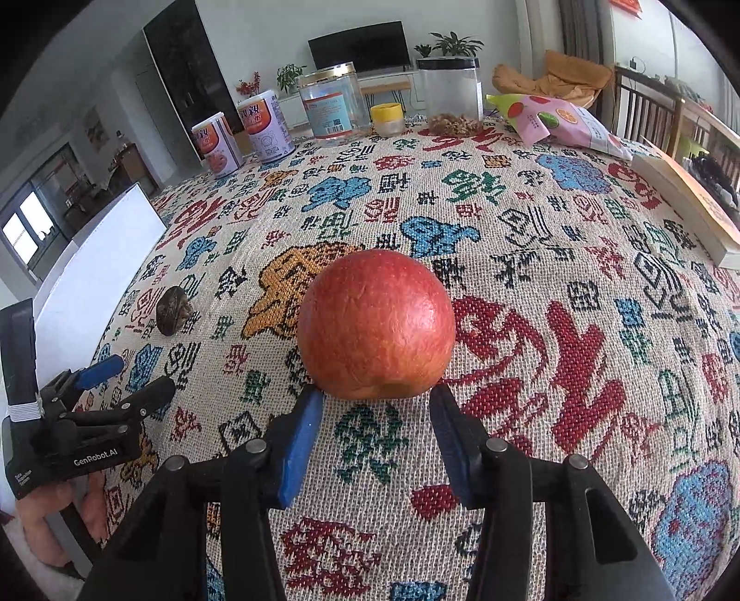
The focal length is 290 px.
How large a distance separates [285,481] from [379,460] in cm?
6.5

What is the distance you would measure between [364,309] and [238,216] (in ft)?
0.943

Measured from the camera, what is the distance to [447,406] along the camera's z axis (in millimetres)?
95

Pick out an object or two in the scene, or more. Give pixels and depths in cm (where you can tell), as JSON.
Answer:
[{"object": "red apple", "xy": [376, 324], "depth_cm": 8.6}, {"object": "snack bag", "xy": [555, 120], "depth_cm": 23.9}, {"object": "book", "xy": [684, 194]}]

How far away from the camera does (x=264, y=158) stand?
1.262 feet

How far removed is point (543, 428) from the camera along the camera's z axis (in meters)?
0.110

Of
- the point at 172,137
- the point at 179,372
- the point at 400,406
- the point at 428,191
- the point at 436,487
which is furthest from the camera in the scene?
the point at 172,137

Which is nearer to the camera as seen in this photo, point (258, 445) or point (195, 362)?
point (258, 445)

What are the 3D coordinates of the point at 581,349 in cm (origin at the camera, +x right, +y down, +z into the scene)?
(11.5, 1.7, 12.7)

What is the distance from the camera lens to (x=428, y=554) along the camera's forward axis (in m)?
0.089

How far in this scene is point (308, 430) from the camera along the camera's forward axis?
0.301ft

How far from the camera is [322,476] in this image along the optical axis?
11.9 cm

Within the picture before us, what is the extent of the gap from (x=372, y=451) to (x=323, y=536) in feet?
0.163

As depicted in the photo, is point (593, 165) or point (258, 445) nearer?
point (258, 445)

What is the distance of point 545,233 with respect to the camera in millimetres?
183

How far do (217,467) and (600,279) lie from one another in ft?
0.717

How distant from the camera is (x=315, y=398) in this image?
10.6 cm

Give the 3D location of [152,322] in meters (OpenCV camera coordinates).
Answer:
(-0.221, 0.004, 0.222)
